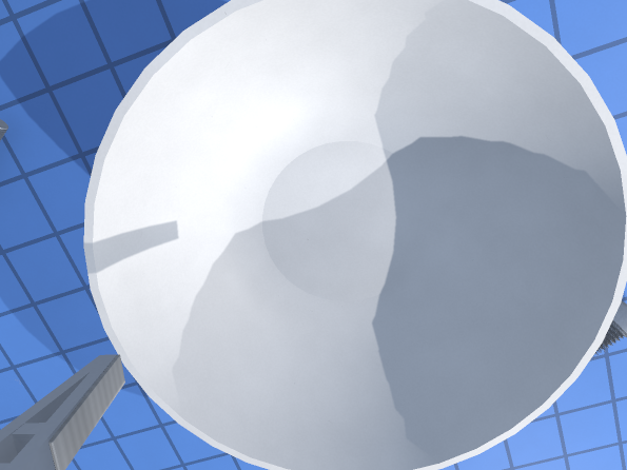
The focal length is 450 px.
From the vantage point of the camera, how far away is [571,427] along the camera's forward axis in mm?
243

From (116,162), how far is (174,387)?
0.293 feet

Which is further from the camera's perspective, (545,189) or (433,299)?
(433,299)

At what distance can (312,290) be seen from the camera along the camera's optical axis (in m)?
0.214

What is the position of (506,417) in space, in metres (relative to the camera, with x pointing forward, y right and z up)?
(0.176, 0.075, -0.071)

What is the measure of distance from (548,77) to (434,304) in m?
0.108

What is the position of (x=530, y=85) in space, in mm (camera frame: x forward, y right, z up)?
(146, 70, 48)

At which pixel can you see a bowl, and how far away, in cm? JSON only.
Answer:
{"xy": [359, 226], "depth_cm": 20.3}

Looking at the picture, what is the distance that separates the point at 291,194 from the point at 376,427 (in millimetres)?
108

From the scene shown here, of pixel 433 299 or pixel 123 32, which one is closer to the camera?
pixel 123 32

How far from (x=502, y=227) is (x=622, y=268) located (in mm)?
47

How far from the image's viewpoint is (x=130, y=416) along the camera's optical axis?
9.64 inches

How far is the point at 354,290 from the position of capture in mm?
213

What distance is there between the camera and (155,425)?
246 mm

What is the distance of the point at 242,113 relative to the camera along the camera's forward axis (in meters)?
0.173

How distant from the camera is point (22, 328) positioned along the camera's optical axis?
22.8 centimetres

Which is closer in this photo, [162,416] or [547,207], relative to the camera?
[547,207]

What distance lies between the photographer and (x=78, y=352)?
0.232 metres
